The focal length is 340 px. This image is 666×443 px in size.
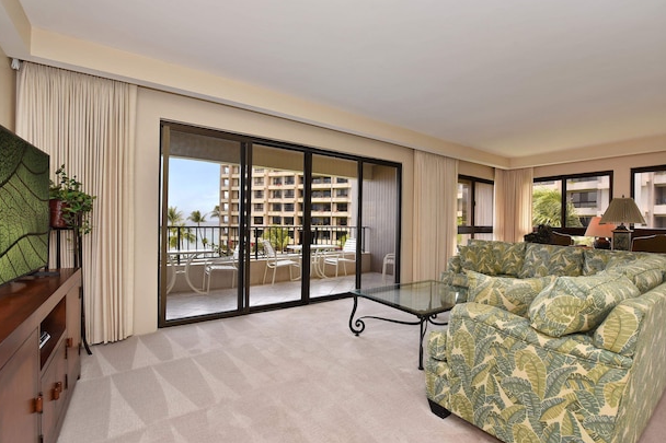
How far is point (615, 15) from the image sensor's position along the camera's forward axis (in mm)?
2196

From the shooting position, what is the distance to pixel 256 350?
2.89m

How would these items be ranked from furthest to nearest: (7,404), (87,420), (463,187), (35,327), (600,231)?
1. (463,187)
2. (600,231)
3. (87,420)
4. (35,327)
5. (7,404)

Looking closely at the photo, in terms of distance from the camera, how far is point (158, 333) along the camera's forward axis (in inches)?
130

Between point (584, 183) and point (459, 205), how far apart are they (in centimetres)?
230

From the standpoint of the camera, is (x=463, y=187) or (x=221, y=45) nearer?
(x=221, y=45)

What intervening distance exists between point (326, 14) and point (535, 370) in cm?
240

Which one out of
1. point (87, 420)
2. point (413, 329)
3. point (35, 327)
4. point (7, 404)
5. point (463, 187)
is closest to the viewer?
point (7, 404)

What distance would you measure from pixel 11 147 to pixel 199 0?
1.37 m

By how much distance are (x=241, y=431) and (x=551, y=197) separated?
7243 mm

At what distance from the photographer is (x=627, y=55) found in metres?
2.71

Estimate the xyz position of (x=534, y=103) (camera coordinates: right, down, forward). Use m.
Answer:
(2.30, -1.35, 3.85)

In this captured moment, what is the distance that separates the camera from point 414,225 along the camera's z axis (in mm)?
5638

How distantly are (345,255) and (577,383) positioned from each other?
415 centimetres

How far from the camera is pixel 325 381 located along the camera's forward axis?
2.36m

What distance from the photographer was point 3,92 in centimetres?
253

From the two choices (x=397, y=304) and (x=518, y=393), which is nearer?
(x=518, y=393)

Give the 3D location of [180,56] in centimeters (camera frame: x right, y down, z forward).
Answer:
(-131, -143, 296)

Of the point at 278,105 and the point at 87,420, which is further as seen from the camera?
the point at 278,105

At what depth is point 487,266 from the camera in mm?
4471

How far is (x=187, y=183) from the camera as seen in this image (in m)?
3.63

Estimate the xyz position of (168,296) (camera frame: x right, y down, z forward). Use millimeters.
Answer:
(-1717, 789, 3572)

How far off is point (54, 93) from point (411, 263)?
192 inches
